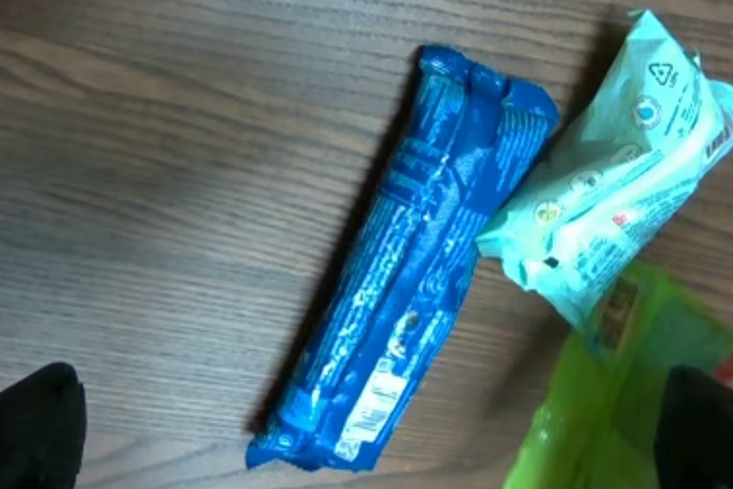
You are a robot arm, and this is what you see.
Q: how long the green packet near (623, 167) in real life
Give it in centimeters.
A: It's about 11.5cm long.
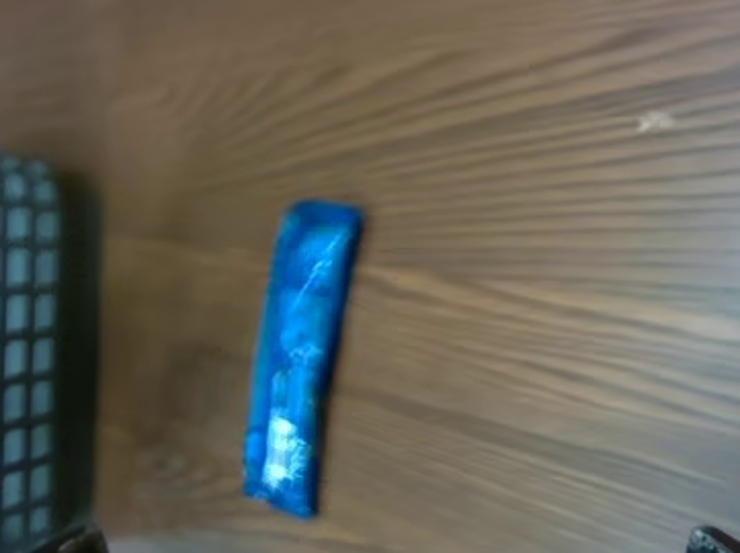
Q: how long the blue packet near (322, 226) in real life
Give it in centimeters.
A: It's about 19.1cm long.
